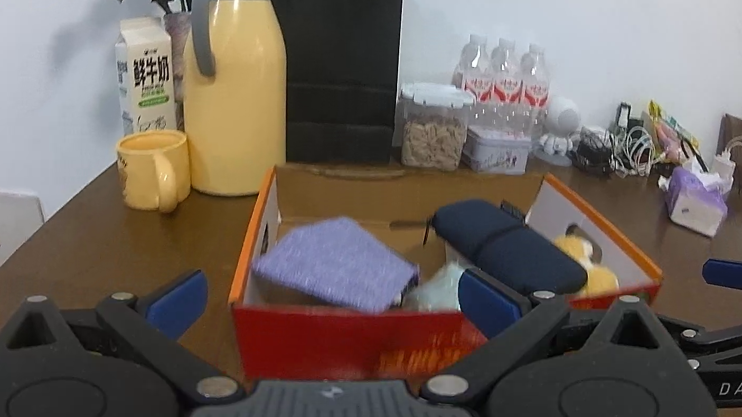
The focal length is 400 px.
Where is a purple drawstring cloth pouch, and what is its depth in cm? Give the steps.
Location: (331, 261)
Edges: (281, 240), (408, 285)
Size in pixels = √((408 - 281)² + (285 - 240)²) = 135 px
Real size ≈ 9.8 cm
Distance from the camera = focal length × real size / size in pixels = 400 × 9.8 / 135 = 29.0 cm
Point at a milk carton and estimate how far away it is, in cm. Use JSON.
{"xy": [144, 47], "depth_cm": 50.5}
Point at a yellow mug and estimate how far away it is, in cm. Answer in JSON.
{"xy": [152, 161], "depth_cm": 42.5}
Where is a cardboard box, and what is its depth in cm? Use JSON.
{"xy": [290, 335], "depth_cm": 21.5}
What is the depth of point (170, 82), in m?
0.552
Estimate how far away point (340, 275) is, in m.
0.252
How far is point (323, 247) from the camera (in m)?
0.287
